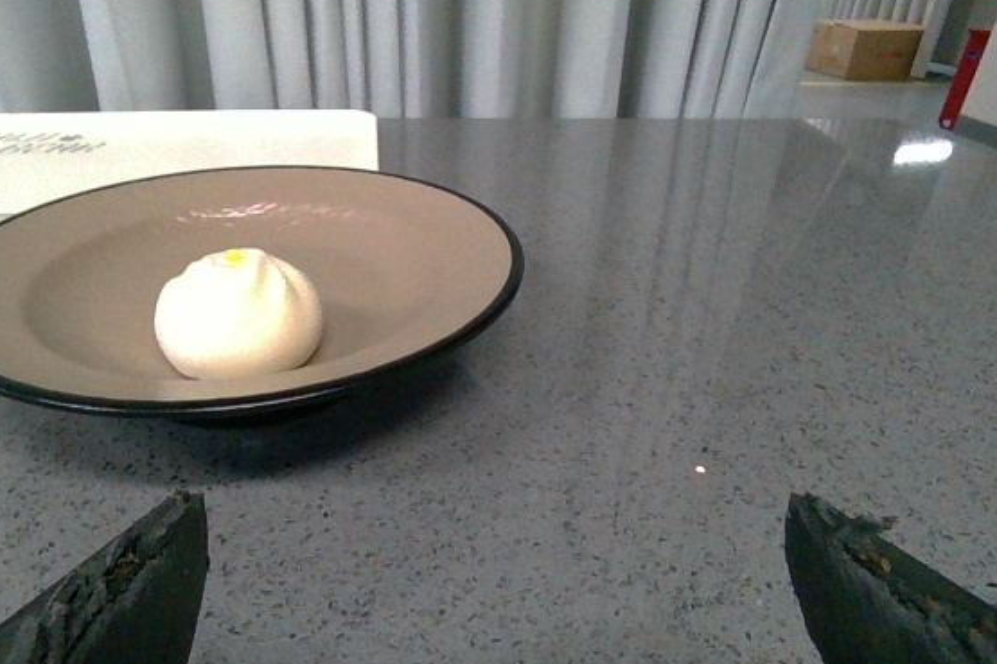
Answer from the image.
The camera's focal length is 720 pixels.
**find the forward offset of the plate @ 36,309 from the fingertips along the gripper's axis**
Around 17.6 centimetres.

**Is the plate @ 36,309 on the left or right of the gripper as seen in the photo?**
Left.

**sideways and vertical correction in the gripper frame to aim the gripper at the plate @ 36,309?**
Left 16.1 centimetres, down 5.5 centimetres.

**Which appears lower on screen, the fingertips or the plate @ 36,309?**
The fingertips.

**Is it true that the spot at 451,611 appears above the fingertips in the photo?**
No.

